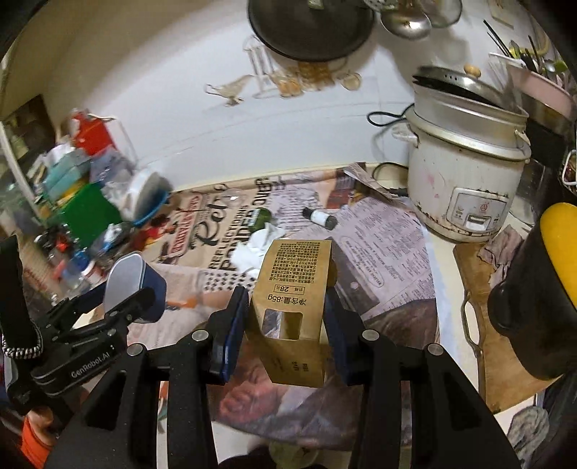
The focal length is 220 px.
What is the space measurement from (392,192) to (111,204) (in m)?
0.810

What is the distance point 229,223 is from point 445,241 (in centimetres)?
47.6

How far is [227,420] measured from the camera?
22.1cm

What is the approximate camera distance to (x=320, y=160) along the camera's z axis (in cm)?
52.6

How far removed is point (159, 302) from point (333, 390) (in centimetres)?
22.7

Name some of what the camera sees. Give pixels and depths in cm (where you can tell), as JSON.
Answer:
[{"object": "crumpled white tissue", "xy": [252, 245], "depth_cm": 41.0}, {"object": "wooden board", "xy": [476, 285]}, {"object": "white rice cooker", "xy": [465, 180], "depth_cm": 23.1}, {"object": "brown cardboard box", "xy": [296, 260], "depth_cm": 12.8}]

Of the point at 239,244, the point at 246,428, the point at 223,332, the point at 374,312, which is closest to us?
the point at 223,332

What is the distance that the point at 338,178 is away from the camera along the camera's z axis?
52.9 centimetres

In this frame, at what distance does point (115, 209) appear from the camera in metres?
0.586

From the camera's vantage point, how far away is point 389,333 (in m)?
0.259

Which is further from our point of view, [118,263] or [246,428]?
[246,428]

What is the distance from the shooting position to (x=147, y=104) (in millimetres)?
469

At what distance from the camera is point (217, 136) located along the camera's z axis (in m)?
0.528

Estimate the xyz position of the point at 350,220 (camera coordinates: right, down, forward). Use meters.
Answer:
(0.138, -0.035, 0.433)

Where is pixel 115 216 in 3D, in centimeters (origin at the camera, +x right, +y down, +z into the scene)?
(-55.7, -7.3, 58.7)

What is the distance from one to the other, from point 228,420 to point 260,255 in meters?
0.281

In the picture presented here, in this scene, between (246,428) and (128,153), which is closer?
(246,428)

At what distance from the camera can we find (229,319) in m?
0.086
